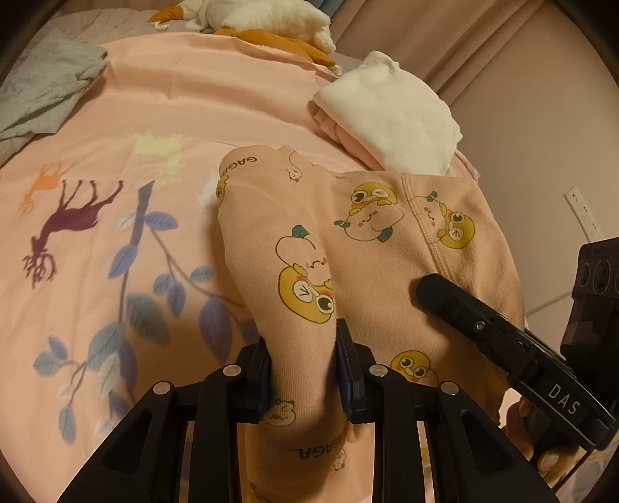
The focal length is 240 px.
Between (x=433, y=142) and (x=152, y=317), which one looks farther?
(x=433, y=142)

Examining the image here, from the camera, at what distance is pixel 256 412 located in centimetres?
6.6

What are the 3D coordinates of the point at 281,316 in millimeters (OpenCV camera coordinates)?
(-11, 20, 92)

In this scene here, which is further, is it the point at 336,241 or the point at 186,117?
the point at 186,117

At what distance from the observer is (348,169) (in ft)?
1.109

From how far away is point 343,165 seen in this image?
0.336m

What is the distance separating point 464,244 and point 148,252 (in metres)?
0.216

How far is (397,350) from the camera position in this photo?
0.368 feet

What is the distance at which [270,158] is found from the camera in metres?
0.143

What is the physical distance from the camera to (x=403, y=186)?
0.481ft

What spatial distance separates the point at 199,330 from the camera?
148mm

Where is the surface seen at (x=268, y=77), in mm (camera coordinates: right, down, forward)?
(-65, -306, 297)

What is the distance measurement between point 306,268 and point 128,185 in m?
0.196

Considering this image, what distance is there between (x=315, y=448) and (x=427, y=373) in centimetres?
6.8

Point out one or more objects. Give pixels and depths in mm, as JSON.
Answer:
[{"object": "pink bedspread", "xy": [163, 101], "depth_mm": 248}]

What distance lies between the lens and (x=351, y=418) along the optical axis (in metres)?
0.066

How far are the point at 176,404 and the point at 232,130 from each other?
31.5 cm

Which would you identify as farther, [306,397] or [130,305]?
[130,305]
